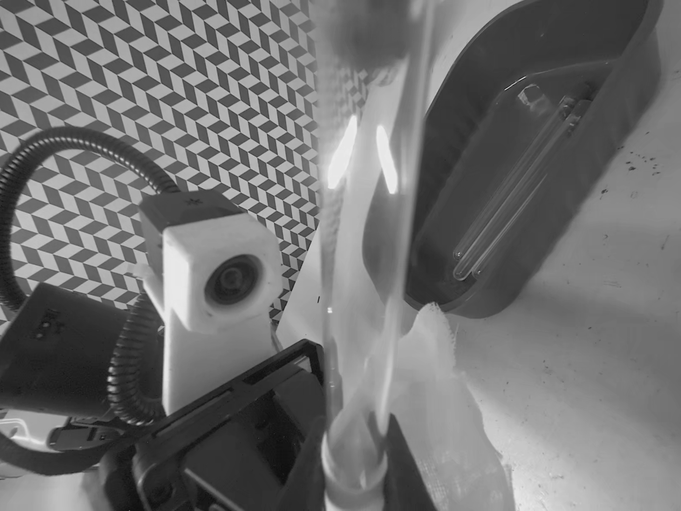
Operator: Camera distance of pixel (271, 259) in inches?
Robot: 3.8
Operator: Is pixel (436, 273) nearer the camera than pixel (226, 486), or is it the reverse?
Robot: pixel (226, 486)
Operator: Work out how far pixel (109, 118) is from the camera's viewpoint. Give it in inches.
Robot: 17.9
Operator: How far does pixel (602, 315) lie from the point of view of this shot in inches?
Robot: 7.3
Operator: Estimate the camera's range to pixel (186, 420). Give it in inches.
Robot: 4.0
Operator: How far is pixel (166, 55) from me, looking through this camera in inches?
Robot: 18.6
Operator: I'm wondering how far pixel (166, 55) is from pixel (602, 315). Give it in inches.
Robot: 25.1
